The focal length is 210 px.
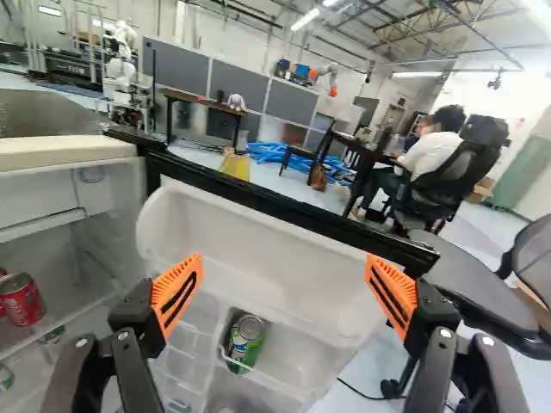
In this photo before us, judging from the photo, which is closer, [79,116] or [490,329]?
[79,116]

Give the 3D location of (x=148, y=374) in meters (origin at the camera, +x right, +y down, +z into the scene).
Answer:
(-0.058, 0.068, 0.087)

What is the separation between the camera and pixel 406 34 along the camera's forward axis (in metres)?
5.67

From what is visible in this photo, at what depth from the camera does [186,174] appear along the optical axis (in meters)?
0.32

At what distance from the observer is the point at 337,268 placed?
1.053 ft

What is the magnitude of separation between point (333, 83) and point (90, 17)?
535.9 centimetres

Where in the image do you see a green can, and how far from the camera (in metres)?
(246, 340), 0.371 metres

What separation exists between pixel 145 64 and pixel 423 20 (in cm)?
693.5

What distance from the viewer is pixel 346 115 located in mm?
3711

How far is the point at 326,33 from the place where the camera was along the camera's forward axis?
621.3 cm

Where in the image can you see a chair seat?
[482,293]

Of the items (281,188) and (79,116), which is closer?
(79,116)

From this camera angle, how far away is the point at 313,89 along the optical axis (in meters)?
3.63

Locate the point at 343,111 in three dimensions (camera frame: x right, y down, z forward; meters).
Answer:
(1.061, -1.875, 3.663)

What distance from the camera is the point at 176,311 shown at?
13.8cm

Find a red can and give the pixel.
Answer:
[23,300]

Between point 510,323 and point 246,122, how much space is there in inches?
137.54

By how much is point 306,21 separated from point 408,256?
7284 mm

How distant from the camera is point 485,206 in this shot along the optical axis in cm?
549.3

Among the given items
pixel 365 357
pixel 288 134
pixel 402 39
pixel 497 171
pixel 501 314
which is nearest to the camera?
pixel 501 314

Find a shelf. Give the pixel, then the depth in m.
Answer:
(64, 319), 0.441 m
